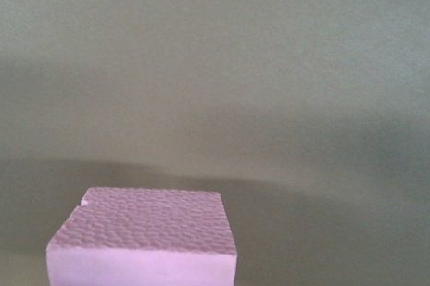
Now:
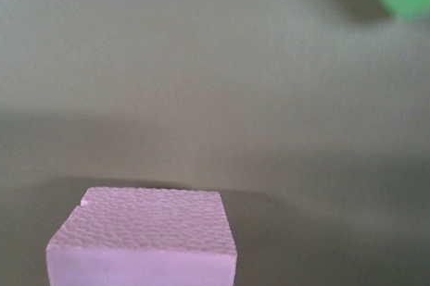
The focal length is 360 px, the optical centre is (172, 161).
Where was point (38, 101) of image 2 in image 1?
[252, 259]
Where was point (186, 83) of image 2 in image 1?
[370, 251]
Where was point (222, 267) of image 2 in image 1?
moved
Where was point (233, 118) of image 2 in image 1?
[400, 276]
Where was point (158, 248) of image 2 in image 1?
moved
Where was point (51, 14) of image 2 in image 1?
[274, 199]
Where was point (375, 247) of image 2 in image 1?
out of view
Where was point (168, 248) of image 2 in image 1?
moved
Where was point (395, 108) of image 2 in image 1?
out of view
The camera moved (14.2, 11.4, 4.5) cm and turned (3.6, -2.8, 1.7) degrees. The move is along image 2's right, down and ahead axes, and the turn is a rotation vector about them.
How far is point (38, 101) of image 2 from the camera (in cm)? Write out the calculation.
In image 1: (252, 259)
Lens distortion: small
Corrected for the turn = (252, 259) rotated by (-3.6, 2.8, -1.7) degrees = (276, 282)
Disparity in x = 276 − 38 = 238 px
Pixels from centre = 276 − 172 = 104 px
Depth = (focal length × move right − pixels from centre × move ahead) ÷ disparity = (360 × 14.2 − 104 × 4.5) ÷ 238 = (5112 − 468) ÷ 238 = 4644 ÷ 238 = 19.5 cm
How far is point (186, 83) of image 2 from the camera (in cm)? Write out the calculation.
In image 1: (370, 251)
Lens distortion: small
Corrected for the turn = (370, 251) rotated by (-3.6, 2.8, -1.7) degrees = (400, 272)
Disparity in x = 400 − 186 = 214 px
Pixels from centre = 400 − 172 = 228 px
Depth = (focal length × move right − pixels from centre × move ahead) ÷ disparity = (360 × 14.2 − 228 × 4.5) ÷ 214 = (5112 − 1026) ÷ 214 = 4086 ÷ 214 = 19.1 cm
